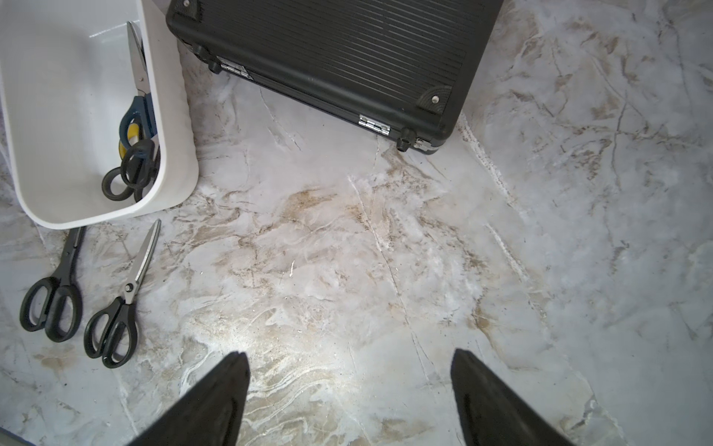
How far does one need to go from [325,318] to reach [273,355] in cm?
7.4

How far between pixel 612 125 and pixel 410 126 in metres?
0.22

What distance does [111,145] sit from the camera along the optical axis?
0.31 meters

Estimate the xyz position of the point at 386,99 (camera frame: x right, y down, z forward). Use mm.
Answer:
(31, -101, 222)

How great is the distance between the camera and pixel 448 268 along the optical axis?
0.27 m

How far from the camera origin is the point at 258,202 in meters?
0.29

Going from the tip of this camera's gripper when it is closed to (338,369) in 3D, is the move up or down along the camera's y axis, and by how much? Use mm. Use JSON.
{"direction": "down", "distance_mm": 105}

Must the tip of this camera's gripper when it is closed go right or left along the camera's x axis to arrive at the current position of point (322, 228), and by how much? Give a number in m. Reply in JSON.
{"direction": "left", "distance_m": 0.034}

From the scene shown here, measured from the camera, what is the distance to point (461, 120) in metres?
0.28

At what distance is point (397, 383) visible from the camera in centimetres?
27.6

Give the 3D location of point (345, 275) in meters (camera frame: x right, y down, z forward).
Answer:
(-0.006, 0.057, 0.283)

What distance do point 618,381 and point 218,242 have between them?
45.4 cm

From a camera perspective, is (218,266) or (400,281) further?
(218,266)

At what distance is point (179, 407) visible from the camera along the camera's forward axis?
6.6 cm

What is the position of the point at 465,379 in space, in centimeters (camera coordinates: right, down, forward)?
(3.9, 5.0, 8.5)

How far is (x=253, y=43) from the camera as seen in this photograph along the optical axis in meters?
0.24

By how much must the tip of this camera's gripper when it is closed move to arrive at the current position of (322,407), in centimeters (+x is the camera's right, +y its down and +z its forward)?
(-3.3, 14.5, 18.8)

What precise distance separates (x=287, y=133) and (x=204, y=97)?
0.11 m

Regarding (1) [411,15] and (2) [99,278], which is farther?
(2) [99,278]

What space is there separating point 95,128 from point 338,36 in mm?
321

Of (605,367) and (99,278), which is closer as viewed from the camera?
(605,367)

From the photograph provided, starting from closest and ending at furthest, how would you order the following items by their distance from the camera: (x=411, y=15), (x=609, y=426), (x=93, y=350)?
(x=411, y=15), (x=609, y=426), (x=93, y=350)

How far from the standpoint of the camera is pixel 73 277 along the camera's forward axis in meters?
0.32

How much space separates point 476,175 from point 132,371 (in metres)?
0.46

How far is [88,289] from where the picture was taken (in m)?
0.31

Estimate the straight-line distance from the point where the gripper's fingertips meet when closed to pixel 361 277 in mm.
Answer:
187

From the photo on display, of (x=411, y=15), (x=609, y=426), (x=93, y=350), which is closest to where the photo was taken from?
(x=411, y=15)
